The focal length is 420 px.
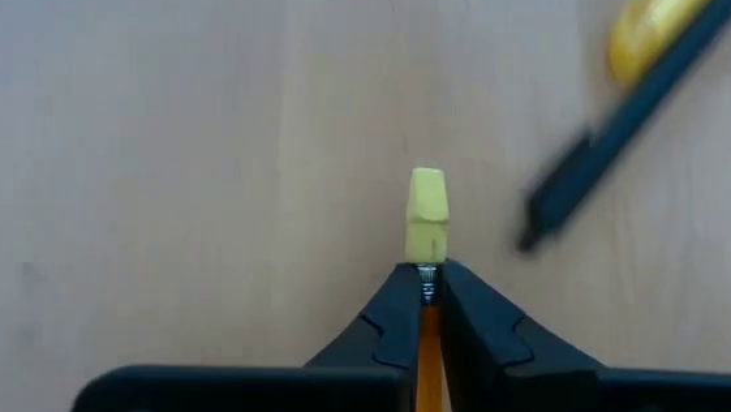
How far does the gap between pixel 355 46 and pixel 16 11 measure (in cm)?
11.7

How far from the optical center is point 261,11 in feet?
0.486

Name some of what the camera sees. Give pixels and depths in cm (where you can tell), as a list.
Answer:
- metal ferrule [426, 279]: 9.5 cm
- orange pencil [426, 348]
- yellow eraser cap [426, 211]: 10.9 cm

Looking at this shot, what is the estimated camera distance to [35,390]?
0.368ft

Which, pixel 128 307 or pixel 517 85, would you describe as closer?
pixel 128 307

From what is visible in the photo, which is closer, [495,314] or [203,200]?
[495,314]

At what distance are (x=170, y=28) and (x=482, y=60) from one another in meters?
0.108

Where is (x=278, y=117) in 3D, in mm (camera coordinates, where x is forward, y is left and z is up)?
(137, 28, 28)

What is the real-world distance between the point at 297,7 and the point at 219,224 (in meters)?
0.081

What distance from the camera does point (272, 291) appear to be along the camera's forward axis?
0.398ft

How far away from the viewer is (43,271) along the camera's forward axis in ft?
0.397

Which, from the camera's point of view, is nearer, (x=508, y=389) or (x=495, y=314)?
(x=508, y=389)

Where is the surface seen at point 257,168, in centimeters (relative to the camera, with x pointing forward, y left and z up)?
(13.2, 3.4, 1.1)

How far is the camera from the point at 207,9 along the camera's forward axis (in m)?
0.148

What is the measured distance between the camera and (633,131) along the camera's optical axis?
133mm

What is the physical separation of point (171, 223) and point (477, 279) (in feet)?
0.295

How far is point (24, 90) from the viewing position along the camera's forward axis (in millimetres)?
137

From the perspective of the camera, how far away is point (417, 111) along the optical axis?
139 mm
